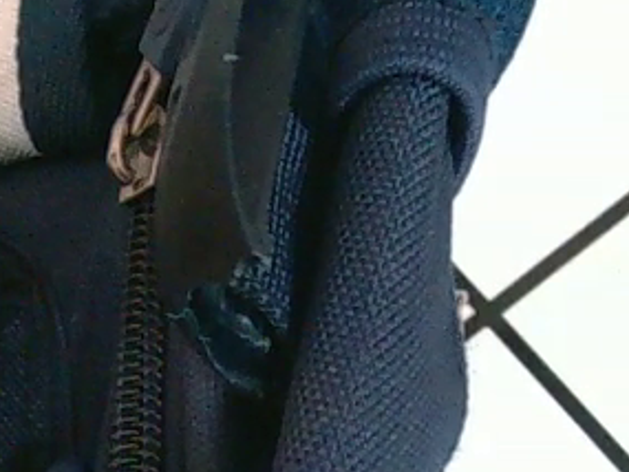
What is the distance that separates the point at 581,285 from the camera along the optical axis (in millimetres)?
198

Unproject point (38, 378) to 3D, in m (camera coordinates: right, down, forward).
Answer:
(-0.047, 0.024, 0.142)

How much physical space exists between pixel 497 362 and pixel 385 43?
115 millimetres

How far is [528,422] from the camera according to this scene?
0.619ft

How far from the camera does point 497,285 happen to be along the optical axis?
0.656 ft

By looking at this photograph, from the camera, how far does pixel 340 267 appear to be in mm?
84

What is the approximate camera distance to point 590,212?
20.3 cm

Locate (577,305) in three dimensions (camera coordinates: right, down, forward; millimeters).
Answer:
(56, 16, 197)

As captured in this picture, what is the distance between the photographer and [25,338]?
14.4 cm

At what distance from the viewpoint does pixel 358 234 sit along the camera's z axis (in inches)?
3.37

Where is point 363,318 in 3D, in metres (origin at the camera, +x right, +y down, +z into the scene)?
(0.004, 0.008, 0.082)

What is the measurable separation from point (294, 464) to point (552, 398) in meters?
0.126

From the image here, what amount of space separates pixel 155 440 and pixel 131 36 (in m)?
0.086

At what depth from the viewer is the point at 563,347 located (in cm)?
19.4

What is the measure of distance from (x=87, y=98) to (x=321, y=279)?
0.091 metres

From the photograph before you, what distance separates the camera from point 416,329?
0.083 m
